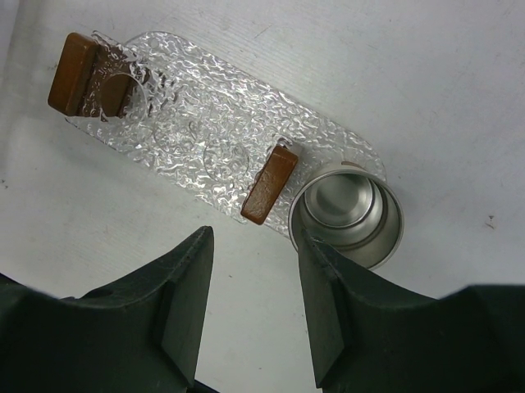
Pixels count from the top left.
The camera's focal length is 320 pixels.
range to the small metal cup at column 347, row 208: 30.3 cm
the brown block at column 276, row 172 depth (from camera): 22.6 cm
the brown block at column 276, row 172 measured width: 1.9 cm
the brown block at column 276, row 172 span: 5.7 cm
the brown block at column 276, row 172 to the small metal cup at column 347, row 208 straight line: 10.8 cm
